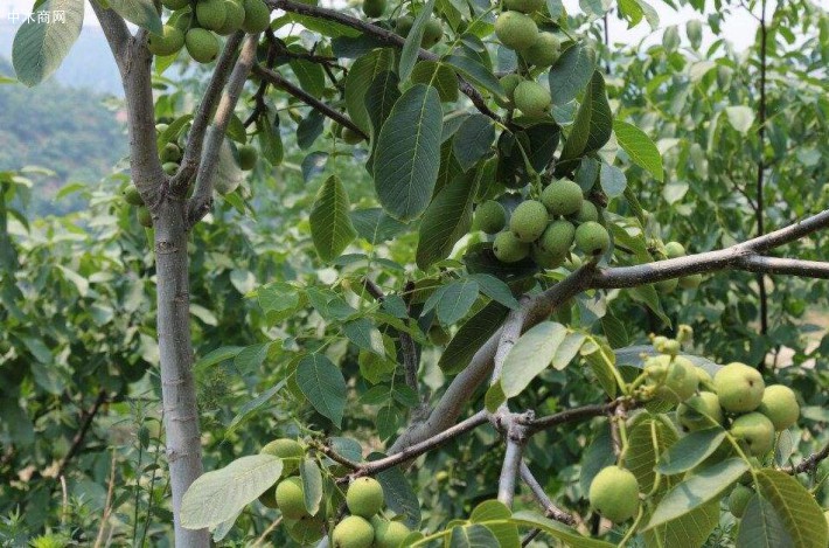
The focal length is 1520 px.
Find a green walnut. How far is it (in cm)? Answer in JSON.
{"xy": [614, 493], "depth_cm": 114.7}
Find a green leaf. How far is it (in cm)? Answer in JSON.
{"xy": [409, 153], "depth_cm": 150.6}
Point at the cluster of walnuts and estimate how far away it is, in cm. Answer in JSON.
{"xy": [701, 413], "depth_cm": 117.3}
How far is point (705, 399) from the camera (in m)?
1.195
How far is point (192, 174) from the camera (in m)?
1.660
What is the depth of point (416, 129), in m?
1.504
